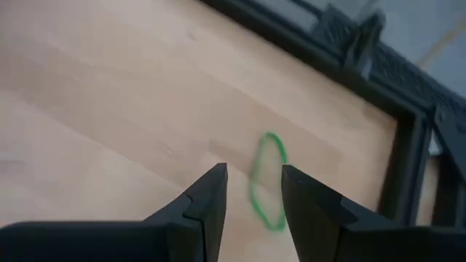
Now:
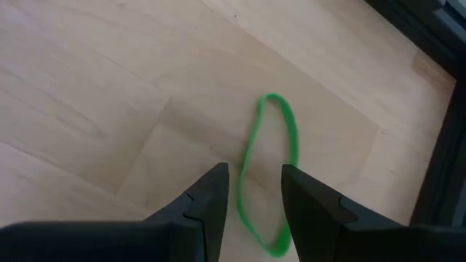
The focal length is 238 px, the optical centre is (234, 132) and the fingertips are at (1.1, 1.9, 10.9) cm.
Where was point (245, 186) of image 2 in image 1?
[257, 190]
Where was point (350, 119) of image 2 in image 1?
[322, 147]
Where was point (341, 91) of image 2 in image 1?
[314, 130]
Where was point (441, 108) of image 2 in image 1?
[388, 138]
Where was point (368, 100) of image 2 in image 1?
[333, 135]
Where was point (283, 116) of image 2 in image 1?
[277, 146]
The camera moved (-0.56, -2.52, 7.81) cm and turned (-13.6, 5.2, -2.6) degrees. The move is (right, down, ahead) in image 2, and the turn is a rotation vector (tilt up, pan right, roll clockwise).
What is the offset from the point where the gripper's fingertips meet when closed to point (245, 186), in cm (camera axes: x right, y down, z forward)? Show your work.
Same point in image 1: (257, 190)
Lens distortion: small
Without the rotation = (257, 190) rotated by (13.6, -5.2, 2.6) degrees = (234, 133)
Shift in y = 133 - 186 = -53 px
Pixels from centre = 133 - 132 = 1 px
Depth = (focal length × move down - pixels from centre × move ahead) / shift = (238 × (-2.52) - 1 × 7.81) / (-53) = (-599.76 - 7.81) / (-53) = -607.57 / (-53) = 11.5 cm
Right of the camera = (x - centre x) × depth / focal length = (245 - 234) × 11.5 / 238 = 0.5 cm
Down from the camera = (y - centre y) × depth / focal length = (186 - 132) × 11.5 / 238 = 2.6 cm
Offset = (right, down, depth) - fingertips = (0.5, 2.6, 11.5) - (1.1, 1.9, 10.9) = (-0.6, 0.7, 0.6) cm
Between the fingers? yes
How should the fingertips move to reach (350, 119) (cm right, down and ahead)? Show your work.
Same point in image 1: (322, 147)
Lens distortion: small
Without the rotation = (322, 147) rotated by (13.6, -5.2, 2.6) degrees = (299, 94)
Shift in x = 299 - 350 = -51 px
Pixels from centre = 299 - 234 = 65 px
Depth = (focal length × move right - pixels from centre × move ahead) / shift = (238 × (-0.56) - 65 × 7.81) / (-51) = (-133.28 - 507.65) / (-51) = -640.93 / (-51) = 12.6 cm
Right of the camera = (x - centre x) × depth / focal length = (350 - 234) × 12.6 / 238 = 6.1 cm
Down from the camera = (y - centre y) × depth / focal length = (119 - 132) × 12.6 / 238 = -0.7 cm
Offset = (right, down, depth) - fingertips = (6.1, -0.7, 12.6) - (1.1, 1.9, 10.9) = (5.0, -2.6, 1.7) cm
Between the fingers? no
